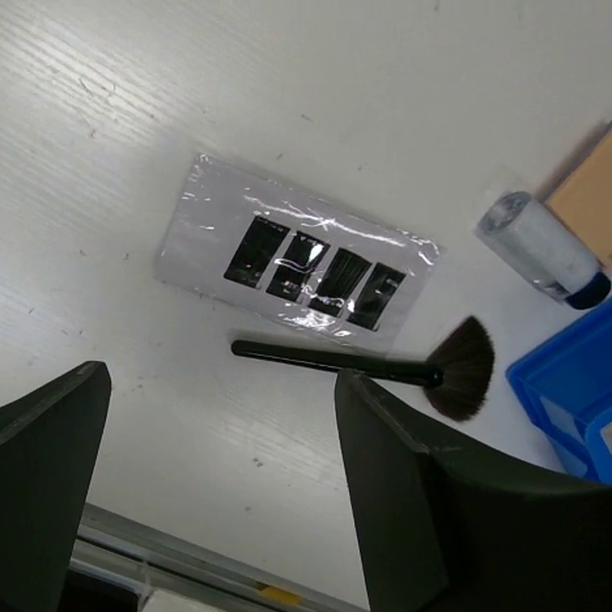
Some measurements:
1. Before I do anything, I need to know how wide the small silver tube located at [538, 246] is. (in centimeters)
3.9 cm
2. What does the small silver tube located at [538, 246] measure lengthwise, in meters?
0.087 m
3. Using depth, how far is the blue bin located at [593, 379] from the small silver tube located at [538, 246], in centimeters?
9.4 cm
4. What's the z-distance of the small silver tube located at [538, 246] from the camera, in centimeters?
31.2 cm
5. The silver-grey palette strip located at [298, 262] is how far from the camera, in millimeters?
328 mm
